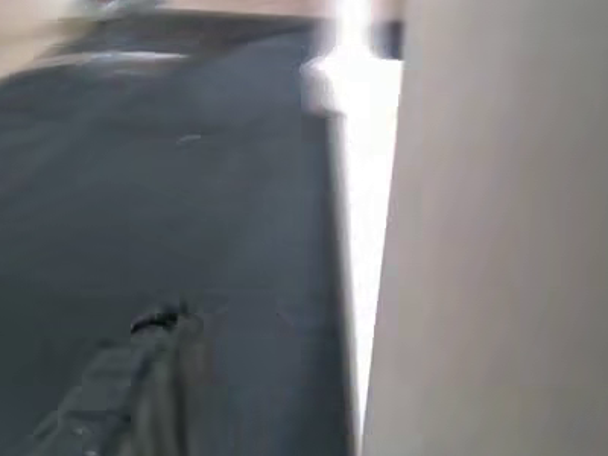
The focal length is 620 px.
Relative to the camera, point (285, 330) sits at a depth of 301 mm.
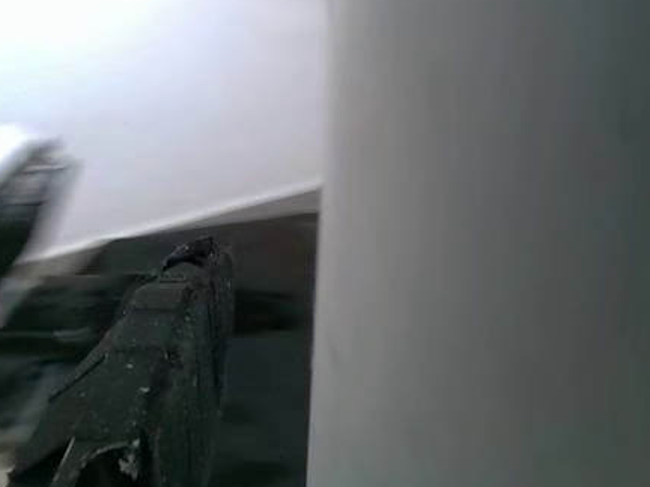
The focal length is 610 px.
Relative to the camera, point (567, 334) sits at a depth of 53 mm.
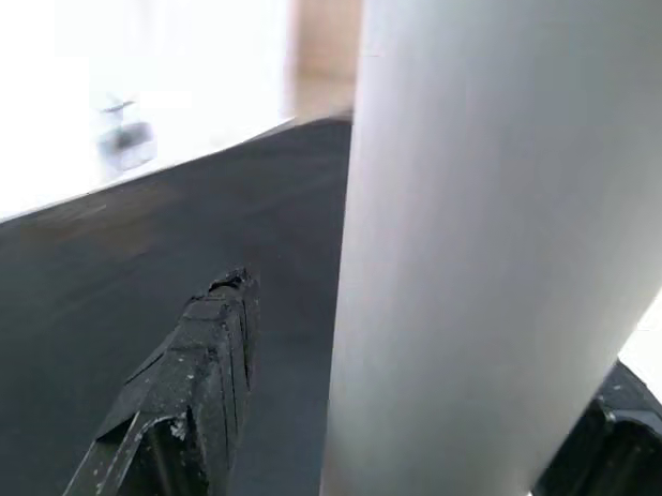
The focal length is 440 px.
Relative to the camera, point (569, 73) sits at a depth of 39 mm.
